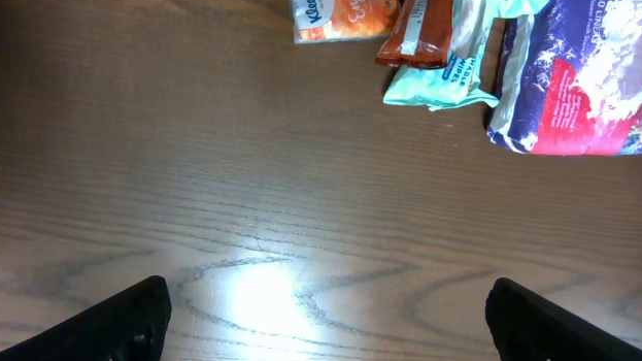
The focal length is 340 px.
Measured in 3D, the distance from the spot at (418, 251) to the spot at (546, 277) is 5.5in.
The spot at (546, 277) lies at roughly 12.7in from the camera.
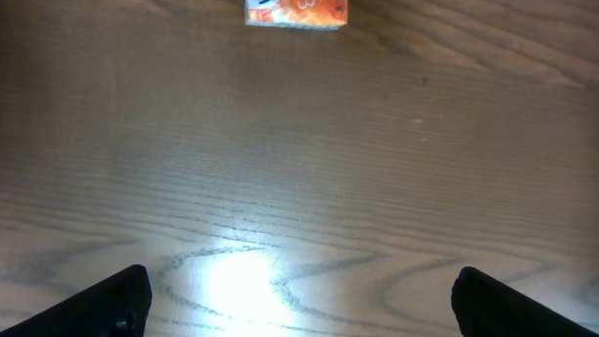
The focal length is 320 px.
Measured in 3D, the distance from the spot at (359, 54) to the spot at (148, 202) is 8.4in.
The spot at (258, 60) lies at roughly 10.0in from the camera.
